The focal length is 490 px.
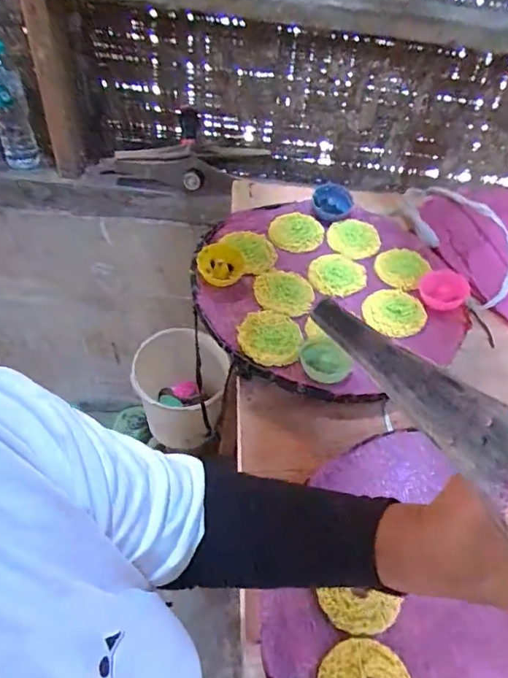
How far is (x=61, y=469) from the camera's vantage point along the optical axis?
258mm

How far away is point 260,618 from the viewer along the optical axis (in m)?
0.427

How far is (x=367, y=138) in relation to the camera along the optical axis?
1.045 meters

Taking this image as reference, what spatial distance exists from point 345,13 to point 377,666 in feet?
3.123

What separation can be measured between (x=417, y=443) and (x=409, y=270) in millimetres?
258

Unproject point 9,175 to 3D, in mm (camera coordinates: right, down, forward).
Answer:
(-530, -355, 1058)

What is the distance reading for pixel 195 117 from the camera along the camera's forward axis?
1.056 meters

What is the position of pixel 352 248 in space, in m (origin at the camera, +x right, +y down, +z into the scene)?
(0.145, -0.133, 0.720)

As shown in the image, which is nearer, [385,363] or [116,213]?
[385,363]

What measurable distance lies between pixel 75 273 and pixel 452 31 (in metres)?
0.932

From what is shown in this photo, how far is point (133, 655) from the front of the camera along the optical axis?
28.2 centimetres

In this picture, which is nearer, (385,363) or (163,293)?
(385,363)

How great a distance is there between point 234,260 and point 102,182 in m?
0.556

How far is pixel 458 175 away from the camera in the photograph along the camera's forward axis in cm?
108.4

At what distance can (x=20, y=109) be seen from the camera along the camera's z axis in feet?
3.317

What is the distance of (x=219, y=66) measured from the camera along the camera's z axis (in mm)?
998

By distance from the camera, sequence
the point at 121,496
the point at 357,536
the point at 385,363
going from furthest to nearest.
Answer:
the point at 357,536 → the point at 121,496 → the point at 385,363

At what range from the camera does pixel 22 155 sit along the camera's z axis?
108.0 cm

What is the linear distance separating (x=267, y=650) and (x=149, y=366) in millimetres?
871

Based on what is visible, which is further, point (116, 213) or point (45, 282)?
point (45, 282)

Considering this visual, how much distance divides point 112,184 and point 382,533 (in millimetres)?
970

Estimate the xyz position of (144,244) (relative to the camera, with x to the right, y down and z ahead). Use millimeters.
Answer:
(-257, -220, 1141)

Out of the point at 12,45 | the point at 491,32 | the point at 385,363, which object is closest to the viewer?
the point at 385,363
